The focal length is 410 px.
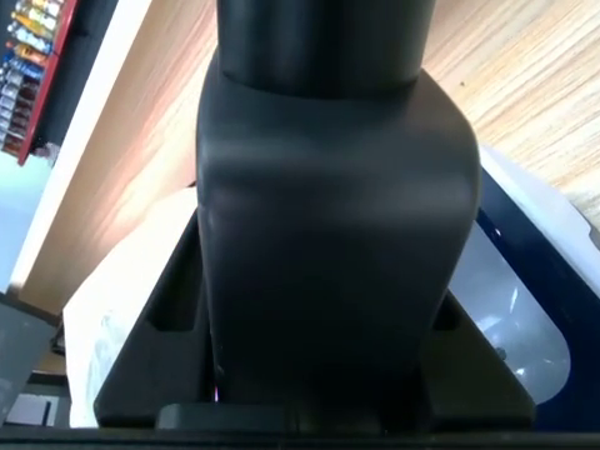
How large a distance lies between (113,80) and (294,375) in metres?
0.304

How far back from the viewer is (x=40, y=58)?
1.656 m

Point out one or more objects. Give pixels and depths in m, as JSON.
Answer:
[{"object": "scanner", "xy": [533, 311], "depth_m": 0.113}]

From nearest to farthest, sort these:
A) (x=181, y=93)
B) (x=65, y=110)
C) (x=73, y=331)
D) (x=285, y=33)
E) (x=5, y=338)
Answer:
(x=285, y=33), (x=73, y=331), (x=181, y=93), (x=5, y=338), (x=65, y=110)

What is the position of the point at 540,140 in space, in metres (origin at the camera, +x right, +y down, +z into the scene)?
(0.109, -0.038, 0.198)

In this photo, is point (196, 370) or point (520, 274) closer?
point (196, 370)

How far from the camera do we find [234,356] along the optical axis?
2.68 inches

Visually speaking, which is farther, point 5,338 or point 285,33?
point 5,338

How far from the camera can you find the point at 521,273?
11.8 centimetres

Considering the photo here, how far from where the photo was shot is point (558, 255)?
0.111 meters

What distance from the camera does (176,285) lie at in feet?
0.297

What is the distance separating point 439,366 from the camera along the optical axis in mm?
79

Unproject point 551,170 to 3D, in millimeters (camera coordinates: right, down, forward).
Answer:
(109, -24, 189)

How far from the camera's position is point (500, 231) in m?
0.125

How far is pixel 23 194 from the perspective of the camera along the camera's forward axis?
3698 mm

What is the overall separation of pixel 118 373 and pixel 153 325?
0.012m

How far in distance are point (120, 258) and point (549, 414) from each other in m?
0.367

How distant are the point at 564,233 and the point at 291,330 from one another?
0.087 m
